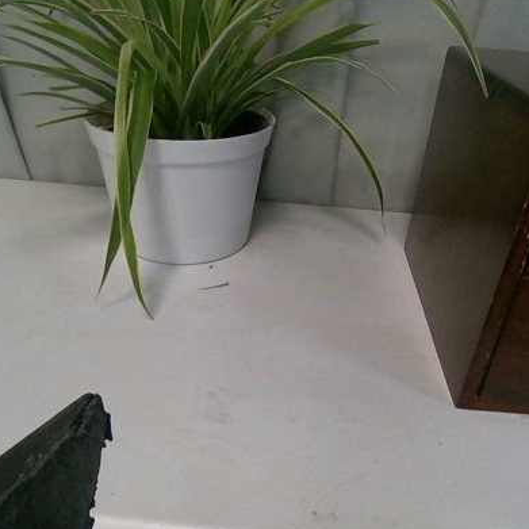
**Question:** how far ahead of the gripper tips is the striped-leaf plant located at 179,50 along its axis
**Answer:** The striped-leaf plant located at 179,50: 0.417 m.

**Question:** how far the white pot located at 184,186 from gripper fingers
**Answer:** 0.415 m from the fingertips.

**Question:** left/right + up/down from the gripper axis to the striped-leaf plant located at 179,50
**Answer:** 0.086 m to the left and 0.036 m up to line up with the striped-leaf plant located at 179,50.

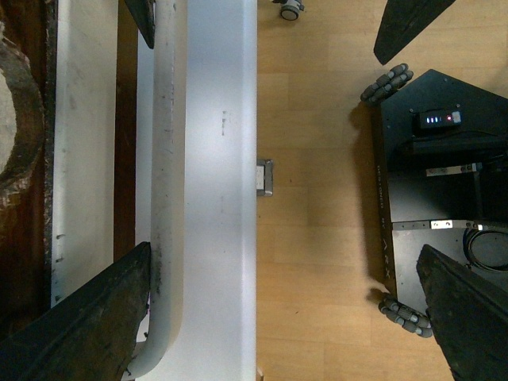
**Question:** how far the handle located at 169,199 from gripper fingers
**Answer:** 0.040 m from the fingertips.

